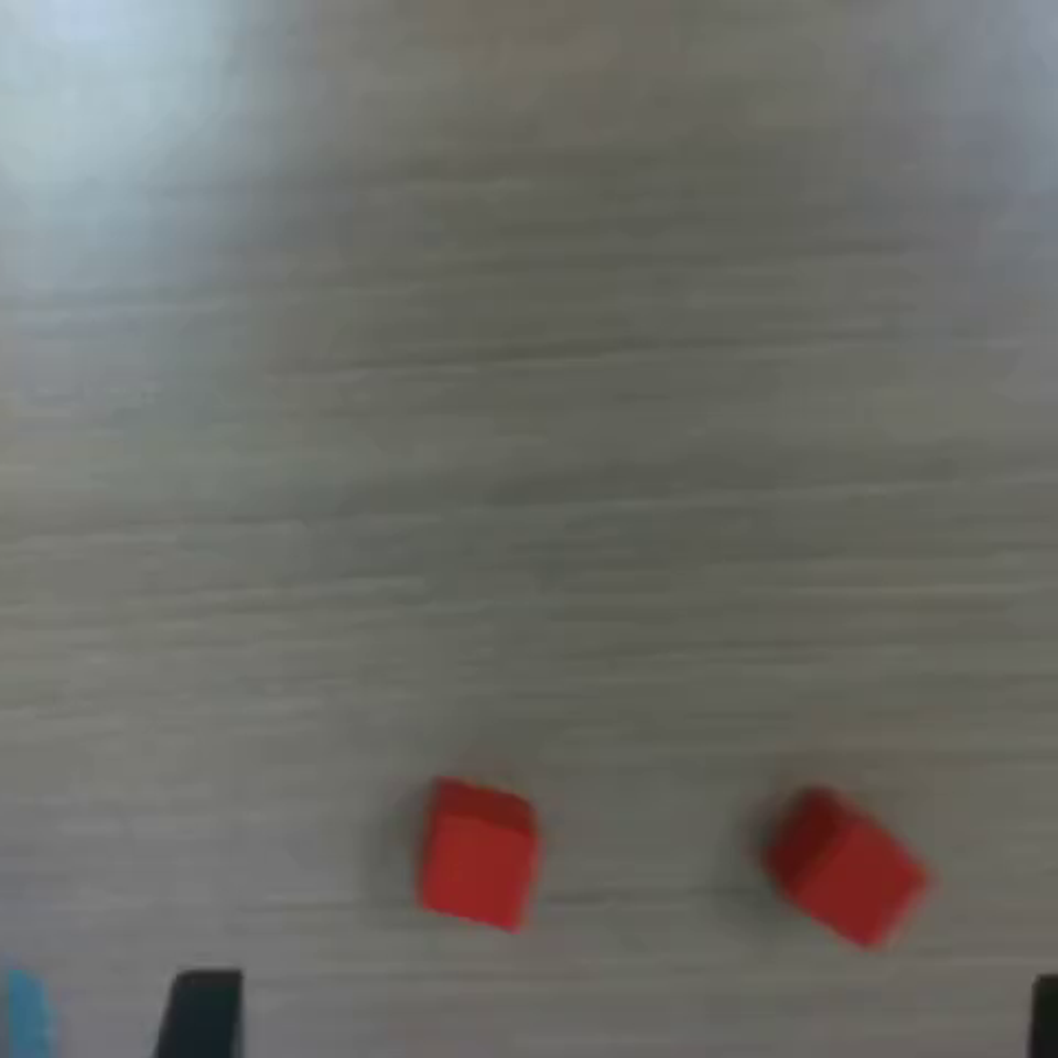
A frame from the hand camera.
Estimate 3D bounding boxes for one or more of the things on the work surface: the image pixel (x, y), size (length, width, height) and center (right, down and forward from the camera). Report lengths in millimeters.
red cube: [836, 862]; [27, 27, 30]; [76, 81, 351] mm
red cube: [481, 854]; [27, 26, 30]; [-14, 79, 341] mm

